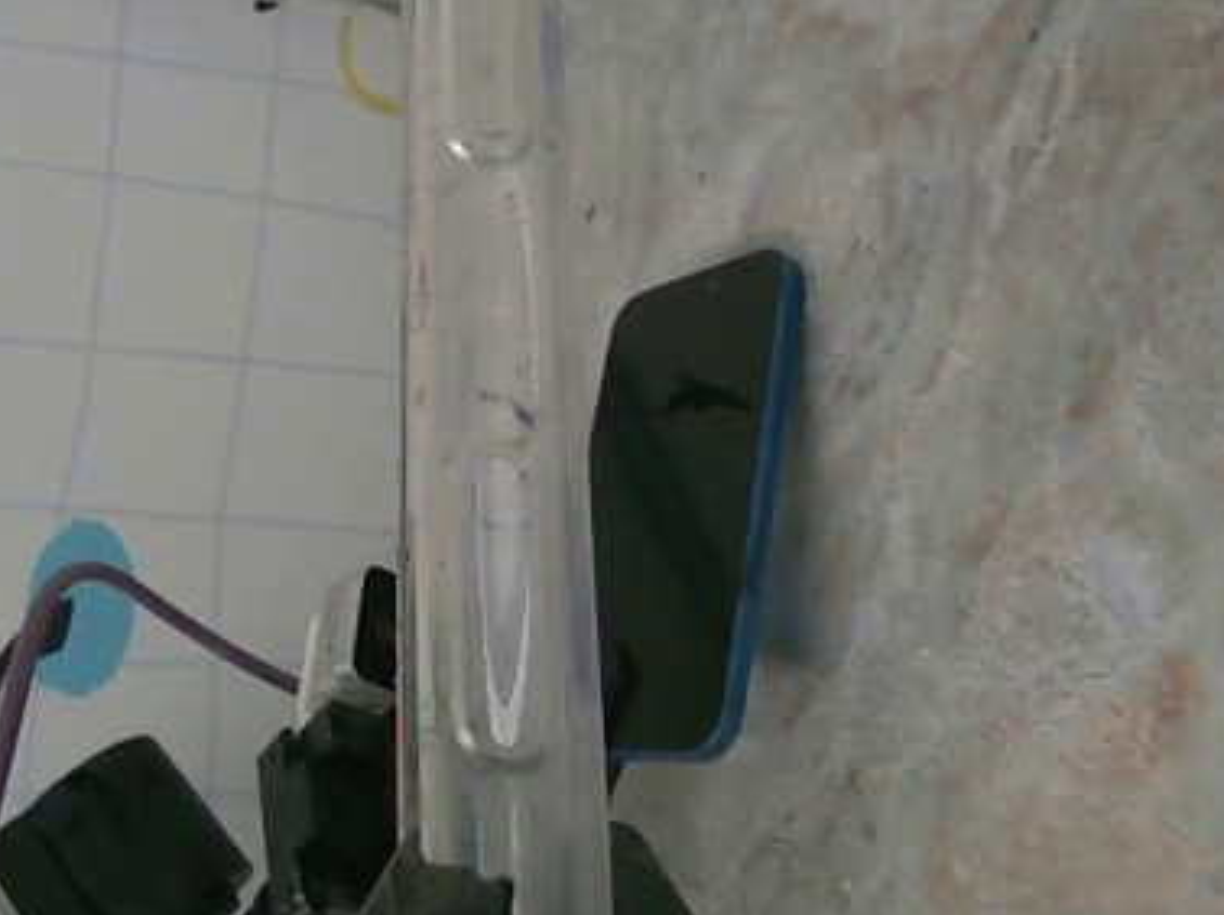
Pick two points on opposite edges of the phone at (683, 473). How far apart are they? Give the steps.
Physical size: about 14.8 cm
Opposite edges: (640, 758), (715, 267)
Size in the image = sqrt((715 - 640)^2 + (758 - 267)^2) = 497 px
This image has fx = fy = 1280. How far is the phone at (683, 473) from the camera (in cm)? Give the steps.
Distance from the camera = focal length * physical size / size in the image = 1280 * 14.8 / 497 = 38.1 cm
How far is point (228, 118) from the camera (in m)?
0.69
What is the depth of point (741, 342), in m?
0.37
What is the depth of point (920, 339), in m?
0.30
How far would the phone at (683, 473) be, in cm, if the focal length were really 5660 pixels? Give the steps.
Distance from the camera = focal length * physical size / size in the image = 5660 * 14.8 / 497 = 168.5 cm
